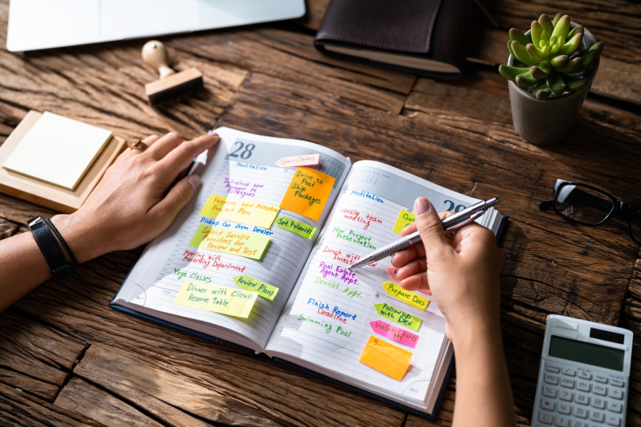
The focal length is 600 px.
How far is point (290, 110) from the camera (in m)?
0.64
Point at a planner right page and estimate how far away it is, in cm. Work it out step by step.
Position in the image: (369, 295)
Edge pixels: (361, 387), (378, 163)
Size in pixels = sqrt((378 - 361)**2 + (387 - 163)**2) = 225 px
Real size ~ 18.5 cm
Distance from the camera = focal length * real size / size in pixels = 600 * 18.5 / 225 = 49.3 cm
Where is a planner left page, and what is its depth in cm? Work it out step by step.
Position in the image: (238, 238)
Edge pixels: (171, 321), (315, 144)
Size in pixels = sqrt((315 - 171)**2 + (321 - 144)**2) = 228 px
Real size ~ 20.3 cm
Distance from the camera = focal length * real size / size in pixels = 600 * 20.3 / 228 = 53.4 cm
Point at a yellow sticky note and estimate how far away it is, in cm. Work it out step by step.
Position in the image: (216, 298)
Edge pixels: (178, 292), (253, 304)
Size in pixels = sqrt((253 - 178)**2 + (304 - 292)**2) = 76 px
Real size ~ 6.3 cm
Distance from the camera = focal length * real size / size in pixels = 600 * 6.3 / 76 = 49.7 cm
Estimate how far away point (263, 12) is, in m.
0.70
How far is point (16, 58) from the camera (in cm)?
69.8
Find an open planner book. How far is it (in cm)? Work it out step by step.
Position in the image: (300, 265)
Edge pixels: (178, 217), (444, 323)
Size in pixels = sqrt((444 - 178)**2 + (323 - 217)**2) = 286 px
Real size ~ 24.6 cm
Distance from the camera = focal length * real size / size in pixels = 600 * 24.6 / 286 = 51.6 cm
